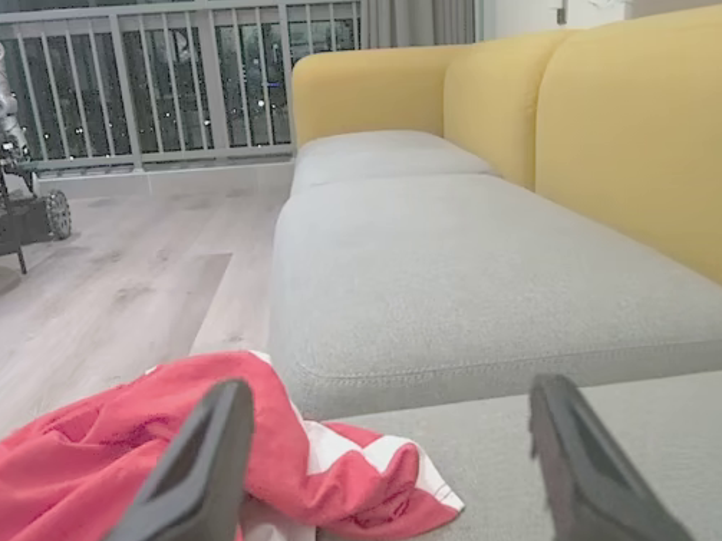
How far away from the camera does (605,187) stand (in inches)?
49.35

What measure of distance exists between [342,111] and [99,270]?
1080 millimetres

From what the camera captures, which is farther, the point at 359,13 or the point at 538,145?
the point at 359,13

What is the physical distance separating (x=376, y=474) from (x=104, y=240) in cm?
260.9

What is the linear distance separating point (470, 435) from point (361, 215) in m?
0.756

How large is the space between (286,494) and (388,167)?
4.764ft

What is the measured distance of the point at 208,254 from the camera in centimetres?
243.5

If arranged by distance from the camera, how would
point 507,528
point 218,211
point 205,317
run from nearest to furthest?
point 507,528, point 205,317, point 218,211

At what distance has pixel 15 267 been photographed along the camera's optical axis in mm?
2468

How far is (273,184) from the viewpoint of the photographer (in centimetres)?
364.0

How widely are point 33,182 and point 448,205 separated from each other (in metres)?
2.156

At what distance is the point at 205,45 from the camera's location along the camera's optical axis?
3.616 m

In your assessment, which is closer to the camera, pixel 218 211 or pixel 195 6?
pixel 218 211

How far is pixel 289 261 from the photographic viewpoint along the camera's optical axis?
1.071m

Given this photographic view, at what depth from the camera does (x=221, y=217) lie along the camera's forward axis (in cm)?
301.7

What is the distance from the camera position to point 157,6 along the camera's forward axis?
3551 millimetres

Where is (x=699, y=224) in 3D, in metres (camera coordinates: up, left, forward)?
(0.063, -0.454, 0.938)

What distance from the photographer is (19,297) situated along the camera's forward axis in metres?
2.132

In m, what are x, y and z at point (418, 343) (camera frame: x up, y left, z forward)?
(-0.074, -0.056, 0.713)

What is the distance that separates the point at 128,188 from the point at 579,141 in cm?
284.4

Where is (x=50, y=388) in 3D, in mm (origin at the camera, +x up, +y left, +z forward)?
(-249, 661, 1497)

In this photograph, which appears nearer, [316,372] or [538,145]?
[316,372]

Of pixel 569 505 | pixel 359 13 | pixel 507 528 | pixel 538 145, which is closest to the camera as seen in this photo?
pixel 569 505
